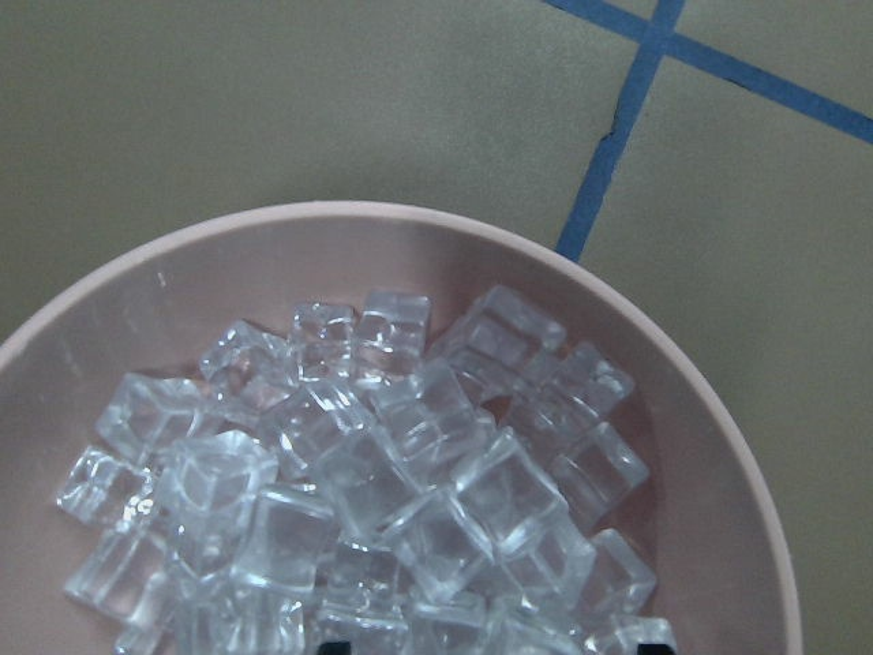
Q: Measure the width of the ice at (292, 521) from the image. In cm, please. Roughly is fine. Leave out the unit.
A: 2
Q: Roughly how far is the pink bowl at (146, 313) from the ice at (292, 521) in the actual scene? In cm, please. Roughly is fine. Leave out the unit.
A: 7
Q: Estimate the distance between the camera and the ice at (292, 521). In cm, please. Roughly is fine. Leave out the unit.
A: 17
